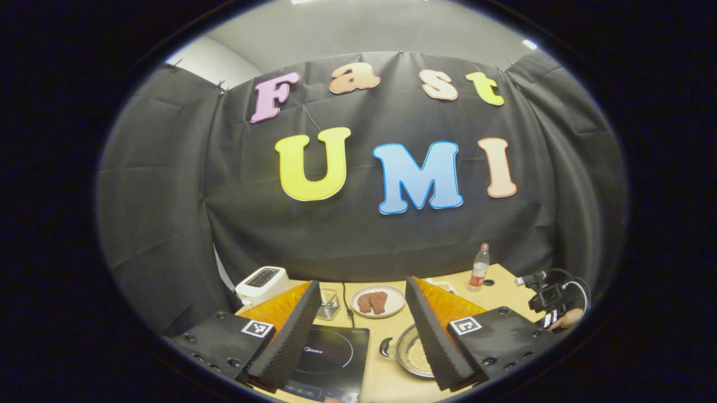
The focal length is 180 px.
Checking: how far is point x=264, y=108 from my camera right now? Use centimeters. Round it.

78 cm

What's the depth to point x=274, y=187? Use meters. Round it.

0.78 m

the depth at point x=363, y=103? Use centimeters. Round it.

73 cm

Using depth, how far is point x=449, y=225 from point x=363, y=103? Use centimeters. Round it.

75 cm

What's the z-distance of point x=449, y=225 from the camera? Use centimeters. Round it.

72 cm

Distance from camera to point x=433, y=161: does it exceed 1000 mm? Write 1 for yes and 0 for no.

0

